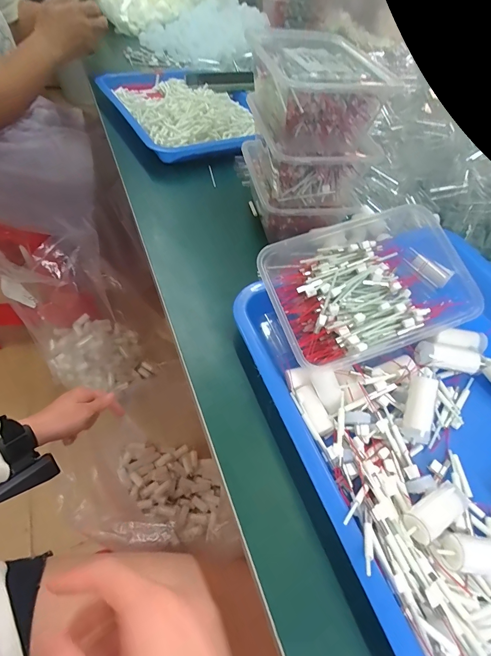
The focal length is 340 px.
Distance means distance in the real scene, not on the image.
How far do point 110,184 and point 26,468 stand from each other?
63.8 centimetres

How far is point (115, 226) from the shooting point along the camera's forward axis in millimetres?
892

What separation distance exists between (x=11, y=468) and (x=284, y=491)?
12.46 inches

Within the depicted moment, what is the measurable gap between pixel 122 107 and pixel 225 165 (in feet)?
0.797

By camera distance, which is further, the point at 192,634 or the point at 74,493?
the point at 74,493

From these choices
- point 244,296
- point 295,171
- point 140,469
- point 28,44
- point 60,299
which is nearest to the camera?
point 244,296

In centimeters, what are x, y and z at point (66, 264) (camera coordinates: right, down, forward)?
(-37.2, -13.2, 70.5)

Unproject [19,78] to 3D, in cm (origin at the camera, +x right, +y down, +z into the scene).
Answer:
(-37.8, -41.8, 56.7)

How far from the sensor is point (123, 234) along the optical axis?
0.929 m

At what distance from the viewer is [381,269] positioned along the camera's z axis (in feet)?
1.024

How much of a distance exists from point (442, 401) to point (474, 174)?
40.2 cm

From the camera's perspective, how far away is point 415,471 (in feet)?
0.820

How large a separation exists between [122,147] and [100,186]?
266 mm

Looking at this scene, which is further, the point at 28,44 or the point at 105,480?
the point at 105,480

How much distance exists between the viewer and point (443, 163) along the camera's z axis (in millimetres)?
505

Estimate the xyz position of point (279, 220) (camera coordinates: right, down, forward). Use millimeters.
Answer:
(43, -137, 433)

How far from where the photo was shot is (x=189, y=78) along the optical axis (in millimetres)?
684

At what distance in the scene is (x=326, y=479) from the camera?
24.6 centimetres

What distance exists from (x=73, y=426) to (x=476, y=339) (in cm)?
46.0

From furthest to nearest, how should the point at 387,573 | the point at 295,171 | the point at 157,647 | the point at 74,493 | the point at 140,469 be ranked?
the point at 140,469 > the point at 74,493 > the point at 295,171 > the point at 387,573 > the point at 157,647

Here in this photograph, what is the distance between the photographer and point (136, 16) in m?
1.042

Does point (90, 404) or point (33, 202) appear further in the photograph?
point (33, 202)

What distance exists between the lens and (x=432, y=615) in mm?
207
